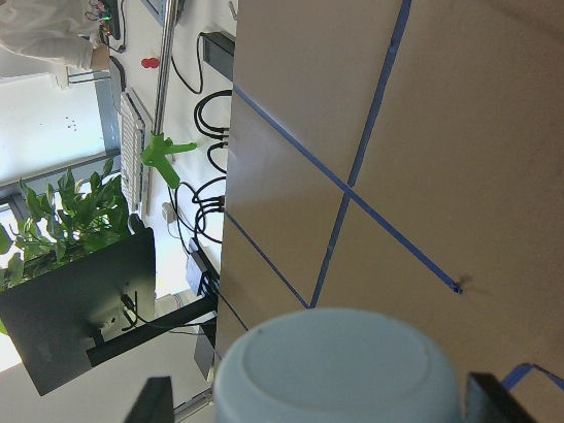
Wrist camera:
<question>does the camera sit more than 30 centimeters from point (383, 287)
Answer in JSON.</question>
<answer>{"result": true}</answer>
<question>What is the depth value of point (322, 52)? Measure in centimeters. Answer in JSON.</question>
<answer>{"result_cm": 49.1}</answer>
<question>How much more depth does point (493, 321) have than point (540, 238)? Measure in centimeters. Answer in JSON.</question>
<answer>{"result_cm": 6.6}</answer>
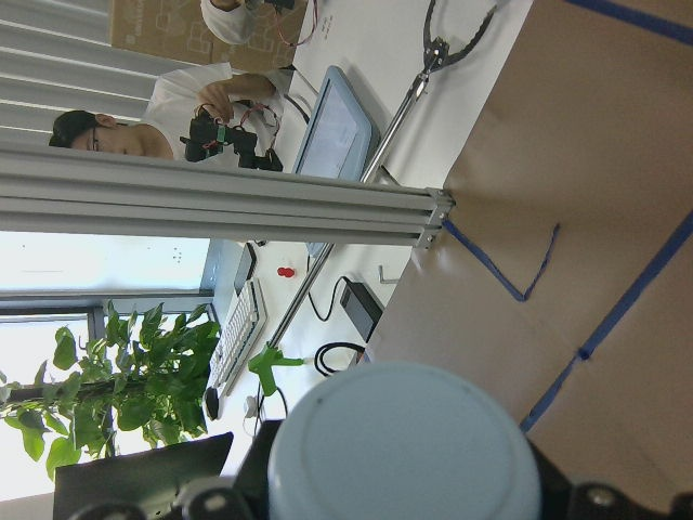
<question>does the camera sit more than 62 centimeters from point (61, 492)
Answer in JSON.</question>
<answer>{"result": true}</answer>
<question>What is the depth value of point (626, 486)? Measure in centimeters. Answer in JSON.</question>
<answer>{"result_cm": 39.0}</answer>
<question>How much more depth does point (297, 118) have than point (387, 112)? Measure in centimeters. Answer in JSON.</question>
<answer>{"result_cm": 28.7}</answer>
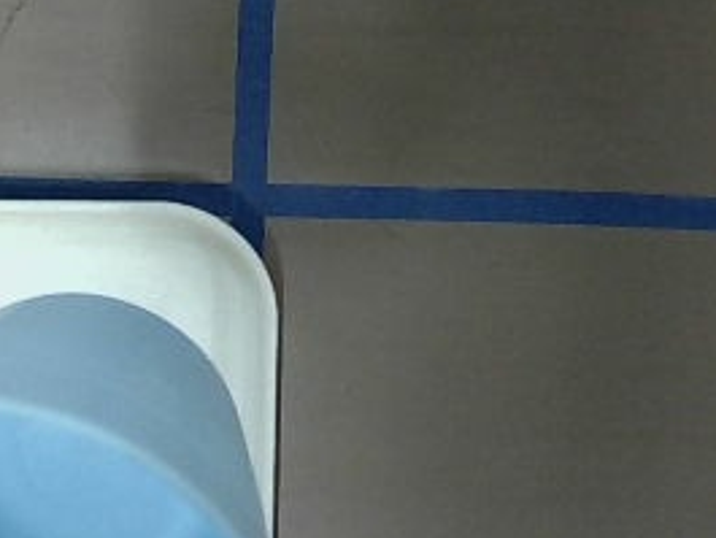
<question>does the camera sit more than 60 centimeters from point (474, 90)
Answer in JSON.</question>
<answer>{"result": false}</answer>
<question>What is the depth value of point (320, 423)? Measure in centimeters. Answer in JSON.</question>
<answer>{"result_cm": 38.3}</answer>
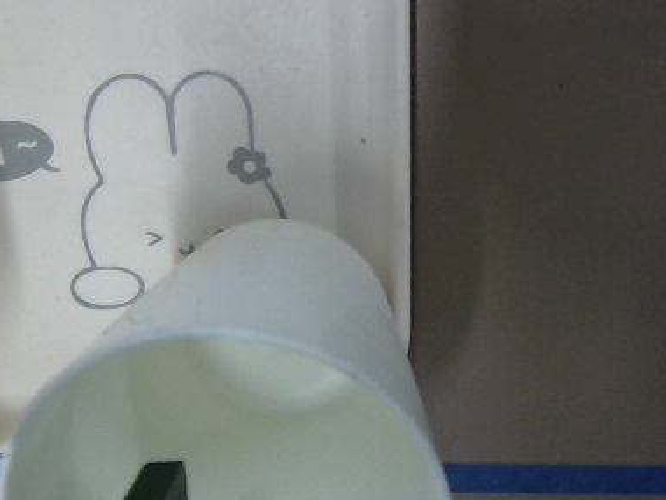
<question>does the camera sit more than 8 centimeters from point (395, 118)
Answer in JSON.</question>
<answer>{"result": true}</answer>
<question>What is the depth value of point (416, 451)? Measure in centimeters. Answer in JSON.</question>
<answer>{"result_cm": 15.7}</answer>
